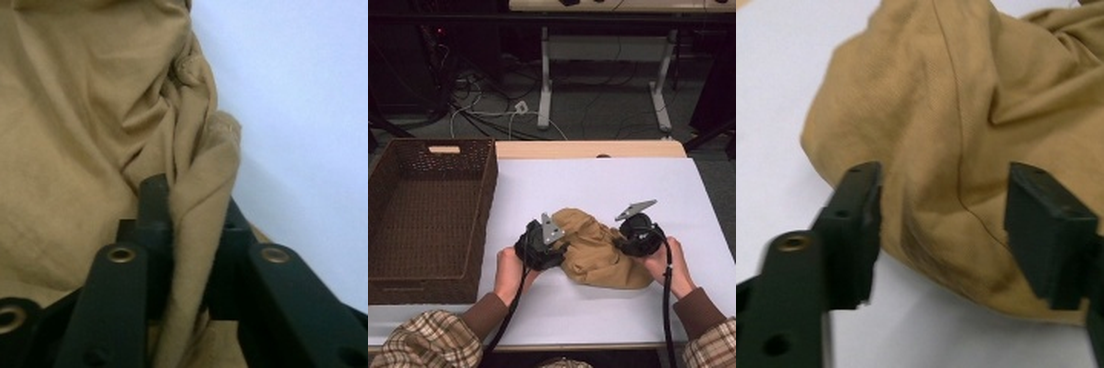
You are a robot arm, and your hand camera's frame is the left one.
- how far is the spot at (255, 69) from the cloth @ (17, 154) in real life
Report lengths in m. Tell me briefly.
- The distance of the cloth @ (17, 154) from the spot at (255, 69) is about 0.11 meters.
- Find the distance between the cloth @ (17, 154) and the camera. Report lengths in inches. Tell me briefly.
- From where the picture was taken, the cloth @ (17, 154) is about 4 inches away.
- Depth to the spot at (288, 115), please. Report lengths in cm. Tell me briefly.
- The spot at (288, 115) is at a depth of 16 centimeters.
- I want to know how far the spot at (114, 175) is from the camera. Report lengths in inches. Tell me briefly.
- The spot at (114, 175) is at a depth of 4 inches.
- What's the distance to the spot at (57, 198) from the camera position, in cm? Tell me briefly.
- Measured from the camera, the spot at (57, 198) is 10 centimeters away.
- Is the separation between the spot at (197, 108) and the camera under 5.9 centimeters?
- no
